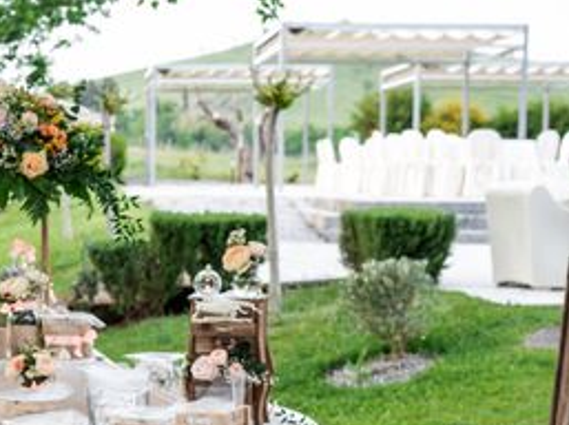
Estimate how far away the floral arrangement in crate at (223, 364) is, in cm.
454.7
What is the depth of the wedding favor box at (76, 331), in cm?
493.8
